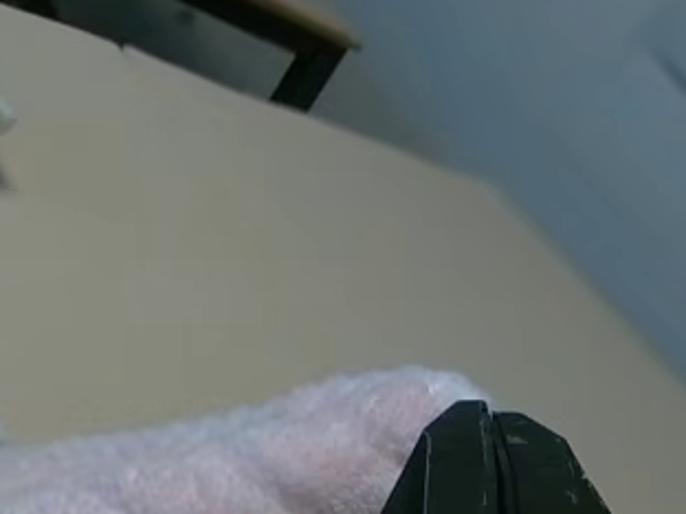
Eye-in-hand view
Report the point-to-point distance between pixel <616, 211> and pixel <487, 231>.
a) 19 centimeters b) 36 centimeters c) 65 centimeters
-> b)
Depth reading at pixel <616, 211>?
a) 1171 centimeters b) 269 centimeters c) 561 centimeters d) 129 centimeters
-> d)
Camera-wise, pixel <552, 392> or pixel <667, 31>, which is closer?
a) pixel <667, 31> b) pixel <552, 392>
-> b)
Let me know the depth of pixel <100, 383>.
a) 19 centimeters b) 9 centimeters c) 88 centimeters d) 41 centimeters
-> d)
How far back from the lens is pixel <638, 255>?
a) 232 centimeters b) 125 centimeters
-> b)
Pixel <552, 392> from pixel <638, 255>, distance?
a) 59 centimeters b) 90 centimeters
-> a)
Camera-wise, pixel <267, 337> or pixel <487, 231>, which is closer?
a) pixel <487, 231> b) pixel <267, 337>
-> b)
